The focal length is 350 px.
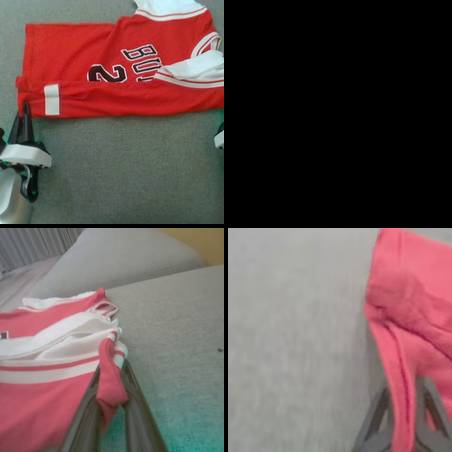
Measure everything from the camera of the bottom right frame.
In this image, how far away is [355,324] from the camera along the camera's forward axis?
0.568 ft

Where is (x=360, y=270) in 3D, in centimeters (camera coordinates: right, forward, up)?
(1.3, 21.8, 4.2)

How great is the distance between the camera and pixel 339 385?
14.1 cm

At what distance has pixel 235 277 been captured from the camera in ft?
0.644

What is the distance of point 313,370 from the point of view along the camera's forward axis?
14.6 centimetres

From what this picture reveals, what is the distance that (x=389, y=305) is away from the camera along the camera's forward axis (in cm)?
15.1

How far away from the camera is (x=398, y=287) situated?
15.4 centimetres

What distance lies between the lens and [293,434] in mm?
122

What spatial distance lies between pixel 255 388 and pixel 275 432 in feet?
0.071

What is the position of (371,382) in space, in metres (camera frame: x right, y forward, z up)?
(0.013, 0.143, -0.018)

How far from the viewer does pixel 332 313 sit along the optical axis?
0.178 meters

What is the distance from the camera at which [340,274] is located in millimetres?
212

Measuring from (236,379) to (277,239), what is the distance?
0.424ft

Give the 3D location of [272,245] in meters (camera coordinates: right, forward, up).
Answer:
(-0.041, 0.233, 0.059)
